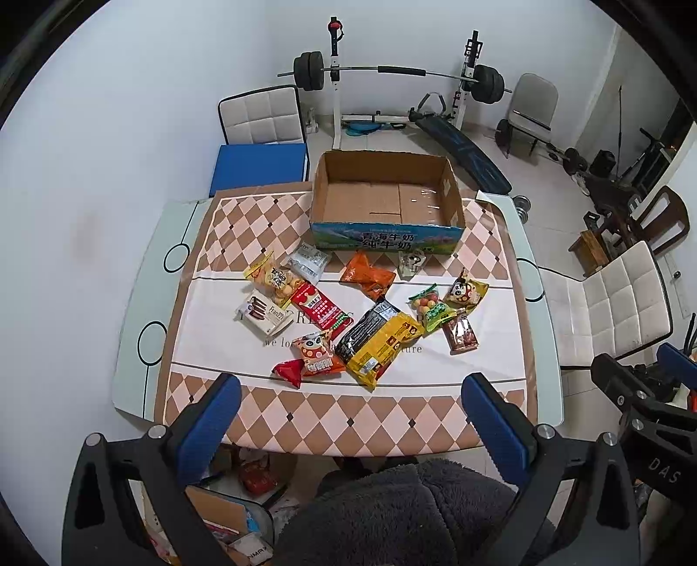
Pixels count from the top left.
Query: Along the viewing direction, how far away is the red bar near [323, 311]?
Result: around 58.5 centimetres
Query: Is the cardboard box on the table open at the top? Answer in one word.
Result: Yes
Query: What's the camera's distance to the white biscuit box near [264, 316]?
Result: around 56.6 centimetres
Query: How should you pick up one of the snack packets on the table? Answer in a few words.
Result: Gently, without crushing the contents
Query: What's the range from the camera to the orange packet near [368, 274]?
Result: around 60.5 centimetres
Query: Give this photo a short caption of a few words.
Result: Assorted snacks and a box on a table
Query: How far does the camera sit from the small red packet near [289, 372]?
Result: around 51.0 centimetres
